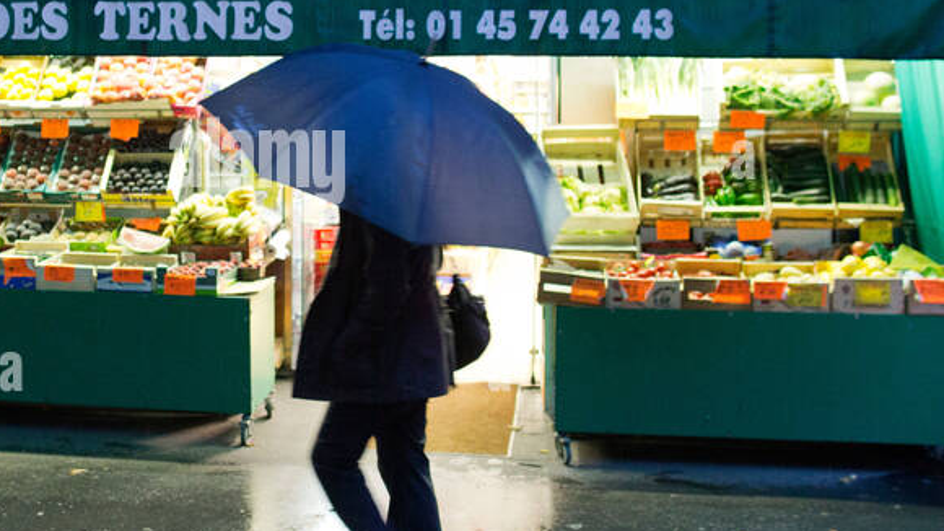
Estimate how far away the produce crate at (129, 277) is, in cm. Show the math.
Opposite edges: (97, 279), (163, 279)
Physical span ≈ 36.5 cm
Span in pixels = 163 - 97 = 66 px
Focal length ≈ 1560 px
Depth = focal length · physical span / span in pixels = 1560 · 36.5 / 66 = 862.7 cm
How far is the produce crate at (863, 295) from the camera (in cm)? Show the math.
Opposite edges: (830, 295), (904, 295)
Physical span ≈ 37.1 cm
Span in pixels = 904 - 830 = 74 px
Depth = focal length · physical span / span in pixels = 1560 · 37.1 / 74 = 782.1 cm
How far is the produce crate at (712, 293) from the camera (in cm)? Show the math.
Opposite edges: (681, 291), (752, 291)
Physical span ≈ 36.1 cm
Span in pixels = 752 - 681 = 71 px
Depth = focal length · physical span / span in pixels = 1560 · 36.1 / 71 = 793.2 cm
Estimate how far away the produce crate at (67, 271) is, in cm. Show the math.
Opposite edges: (38, 272), (97, 274)
Physical span ≈ 33.2 cm
Span in pixels = √((97 - 38)² + (274 - 272)²) = 59 px
Depth = focal length · physical span / span in pixels = 1560 · 33.2 / 59 = 877.8 cm
